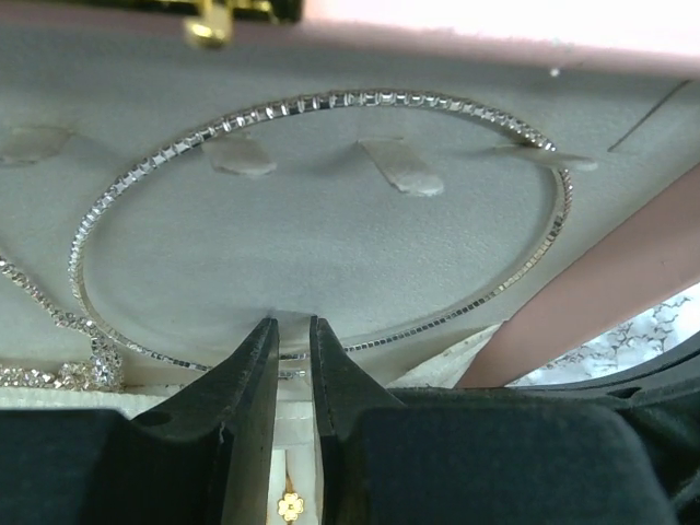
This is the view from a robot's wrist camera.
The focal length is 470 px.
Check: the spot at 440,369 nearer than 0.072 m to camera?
no
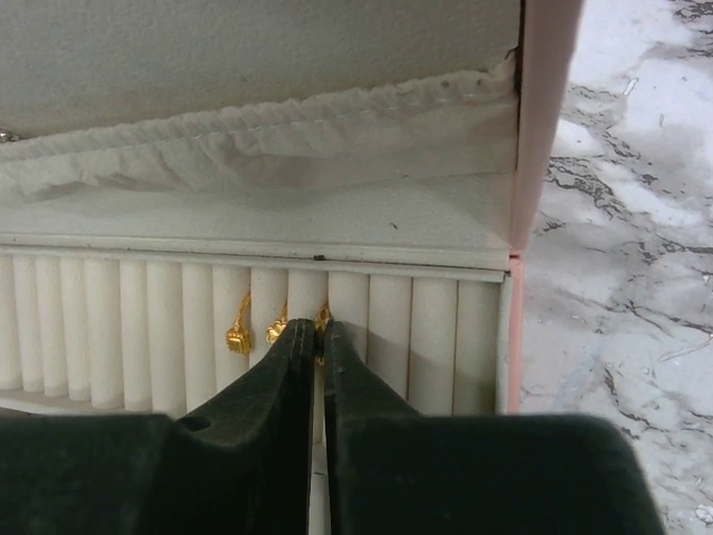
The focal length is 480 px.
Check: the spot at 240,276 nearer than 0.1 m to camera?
no
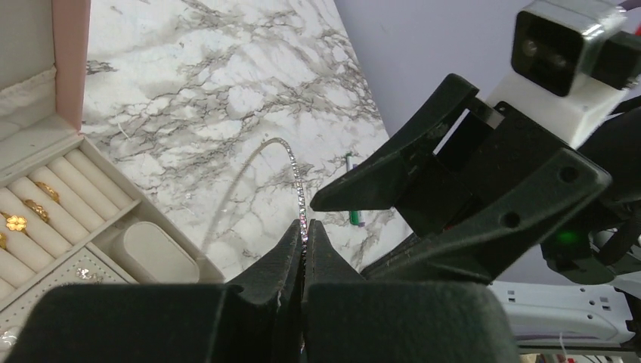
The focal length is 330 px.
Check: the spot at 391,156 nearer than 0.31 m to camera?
yes
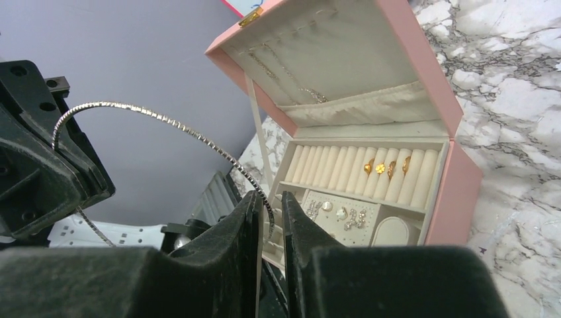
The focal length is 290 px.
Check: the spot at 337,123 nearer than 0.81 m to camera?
yes
